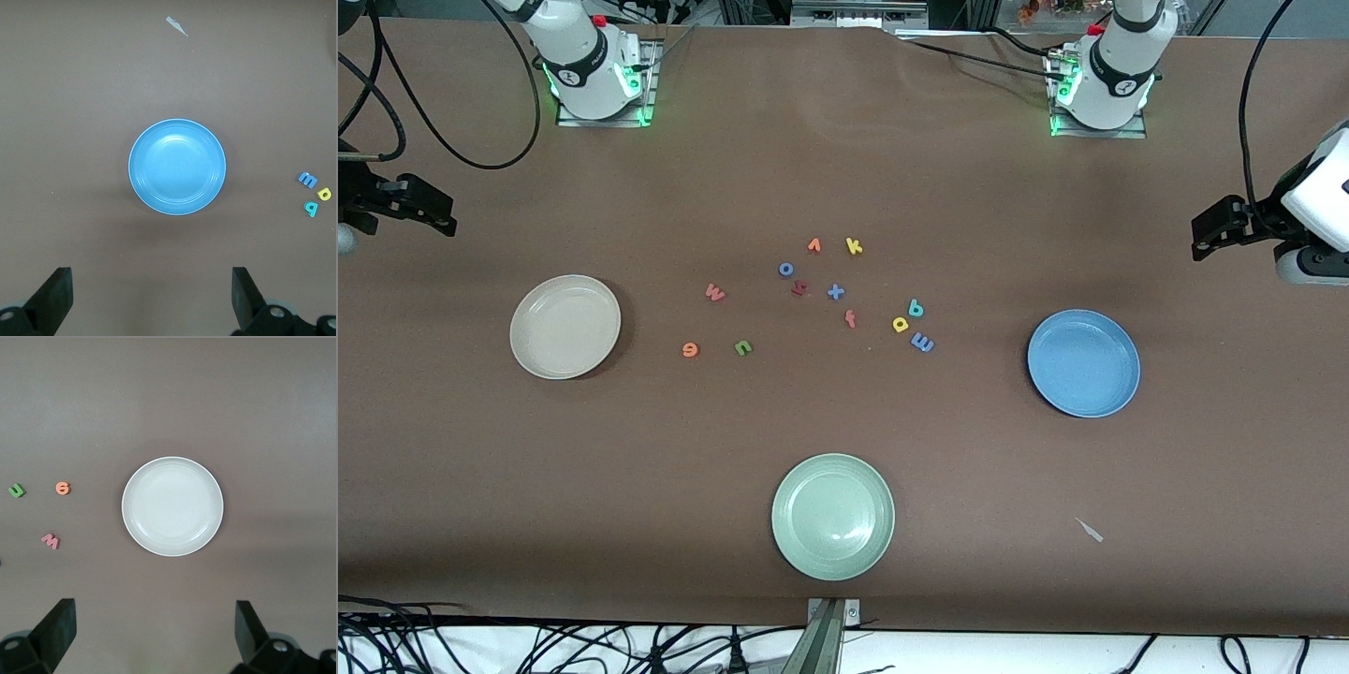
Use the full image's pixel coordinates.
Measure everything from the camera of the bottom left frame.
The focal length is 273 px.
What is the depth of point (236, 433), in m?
0.527
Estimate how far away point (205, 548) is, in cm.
57.3
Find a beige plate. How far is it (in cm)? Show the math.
Pixel: (172, 506)
Edge pixels: (121, 506), (223, 506)
Size in the image = 223 − 121 = 102 px
Real size ≈ 19.8 cm
Depth = focal length × real size / size in the image = 273 × 19.8 / 102 = 53.0 cm
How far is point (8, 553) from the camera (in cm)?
57.7
